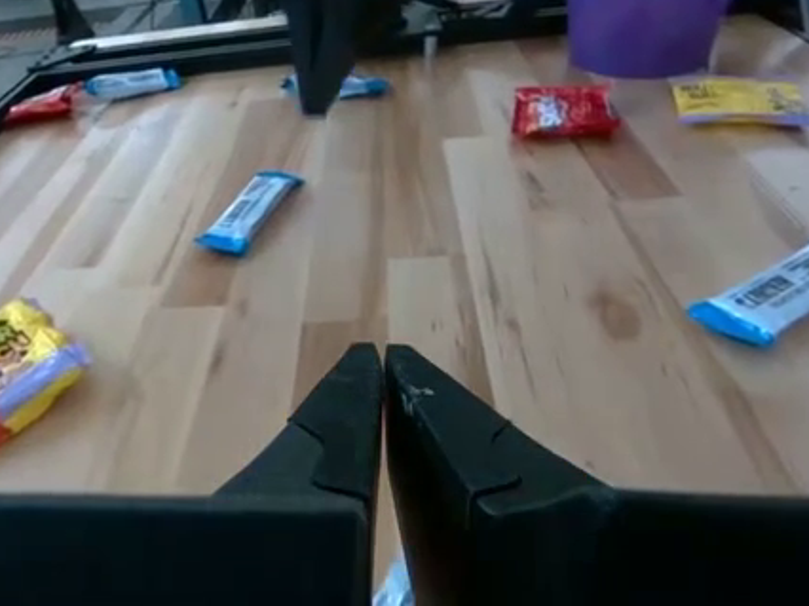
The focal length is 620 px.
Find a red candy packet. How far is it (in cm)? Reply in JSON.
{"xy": [559, 111], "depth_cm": 44.5}
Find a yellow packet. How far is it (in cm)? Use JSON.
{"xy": [714, 99], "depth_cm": 42.6}
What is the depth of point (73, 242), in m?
0.411
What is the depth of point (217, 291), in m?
0.346
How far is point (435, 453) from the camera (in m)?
0.070
